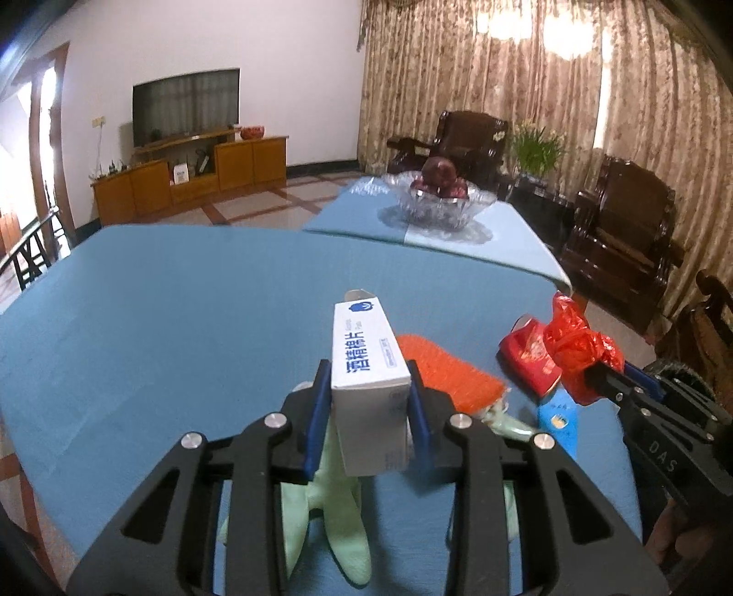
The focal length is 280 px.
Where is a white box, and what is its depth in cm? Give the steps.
Pixel: (369, 362)
Edge pixels: (330, 383), (410, 385)
Size in pixels = sqrt((410 - 330)**2 + (385 - 383)**2) = 80 px
Real size ~ 2.9 cm
Depth = focal length * real size / size in pixels = 280 * 2.9 / 80 = 10.2 cm
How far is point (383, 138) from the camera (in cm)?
324.7
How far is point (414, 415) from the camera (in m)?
0.088
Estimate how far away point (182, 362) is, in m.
0.253
